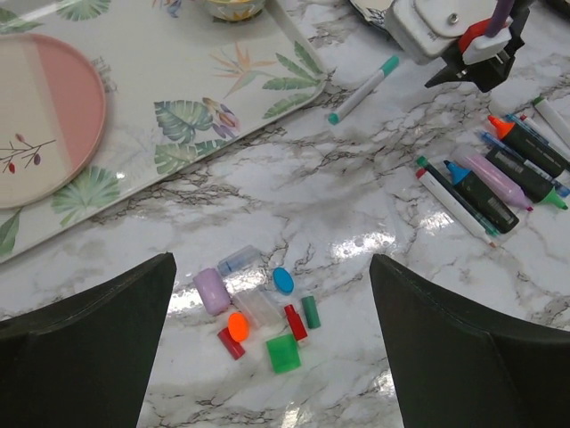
the green cap at <281, 348> width (real): 25 millimeters
distance between the white pen at <390, 64> and the leaf-print tray at <194, 80>: 236 millimeters
the green cap at <281, 348> or the white pen at <390, 64> in front: the green cap
